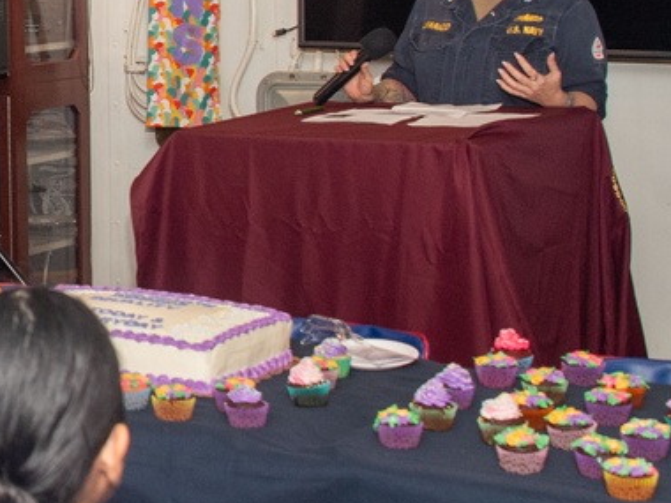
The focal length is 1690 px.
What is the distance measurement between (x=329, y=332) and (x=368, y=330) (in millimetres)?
226

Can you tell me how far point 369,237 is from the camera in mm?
4180

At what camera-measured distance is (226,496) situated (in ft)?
8.58

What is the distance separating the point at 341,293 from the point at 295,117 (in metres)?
0.57

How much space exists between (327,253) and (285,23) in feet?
6.74

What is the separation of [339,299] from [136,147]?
8.05 ft

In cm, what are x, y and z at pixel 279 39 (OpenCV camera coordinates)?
(-20, -77, 613)

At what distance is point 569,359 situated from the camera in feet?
9.89

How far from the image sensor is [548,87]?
175 inches

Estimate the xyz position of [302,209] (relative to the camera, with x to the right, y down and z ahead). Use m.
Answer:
(-0.08, -0.11, 4.27)

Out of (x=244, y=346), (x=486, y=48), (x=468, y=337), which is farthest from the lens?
(x=486, y=48)

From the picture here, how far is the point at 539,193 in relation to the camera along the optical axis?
424 centimetres

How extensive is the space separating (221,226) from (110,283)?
239cm

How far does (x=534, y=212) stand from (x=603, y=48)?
705 mm

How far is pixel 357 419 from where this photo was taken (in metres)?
2.75

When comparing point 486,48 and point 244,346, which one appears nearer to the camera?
point 244,346

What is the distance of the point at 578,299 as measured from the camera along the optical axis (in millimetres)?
4501

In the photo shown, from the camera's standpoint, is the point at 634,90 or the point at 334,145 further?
the point at 634,90

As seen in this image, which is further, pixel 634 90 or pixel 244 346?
pixel 634 90

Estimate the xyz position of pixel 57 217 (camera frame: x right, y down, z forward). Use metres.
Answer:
(-1.10, -0.13, 6.63)

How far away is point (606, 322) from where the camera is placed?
15.1ft

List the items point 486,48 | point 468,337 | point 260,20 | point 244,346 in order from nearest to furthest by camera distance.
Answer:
1. point 244,346
2. point 468,337
3. point 486,48
4. point 260,20

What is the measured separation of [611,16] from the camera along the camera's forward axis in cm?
537
